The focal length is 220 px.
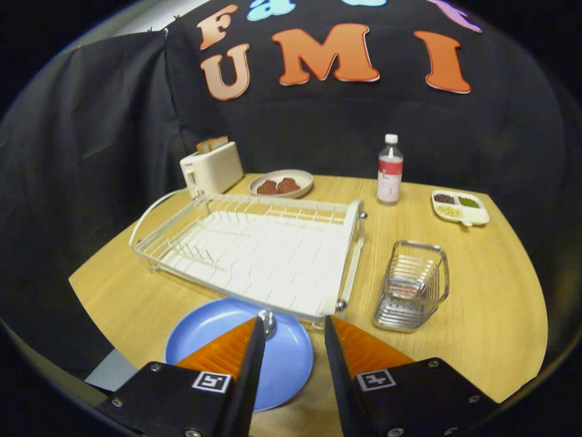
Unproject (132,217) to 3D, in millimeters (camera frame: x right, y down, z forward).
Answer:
(-739, -20, 841)

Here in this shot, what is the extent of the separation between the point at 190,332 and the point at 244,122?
83.5cm

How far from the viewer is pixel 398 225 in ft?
1.384

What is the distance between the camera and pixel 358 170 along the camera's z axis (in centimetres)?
70.7

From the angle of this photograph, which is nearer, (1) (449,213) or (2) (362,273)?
(2) (362,273)

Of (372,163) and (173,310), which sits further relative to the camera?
(372,163)

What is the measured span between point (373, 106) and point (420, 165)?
0.849 feet

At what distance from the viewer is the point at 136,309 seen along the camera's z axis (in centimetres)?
29.3

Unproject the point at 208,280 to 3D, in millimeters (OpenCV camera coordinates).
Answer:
(-139, 118, 340)

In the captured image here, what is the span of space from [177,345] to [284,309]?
16.0 cm

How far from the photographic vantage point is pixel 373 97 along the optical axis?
536mm

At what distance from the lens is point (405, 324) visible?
0.650 feet

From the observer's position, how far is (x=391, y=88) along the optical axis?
1.606 feet

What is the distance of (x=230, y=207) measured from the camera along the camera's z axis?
577 mm

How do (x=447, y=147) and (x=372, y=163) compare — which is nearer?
(x=447, y=147)

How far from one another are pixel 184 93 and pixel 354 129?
814 millimetres

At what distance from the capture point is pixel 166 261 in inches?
15.75

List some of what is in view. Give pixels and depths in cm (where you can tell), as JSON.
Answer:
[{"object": "spoon", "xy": [267, 322]}, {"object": "blue plate", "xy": [286, 366], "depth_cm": 19.2}]
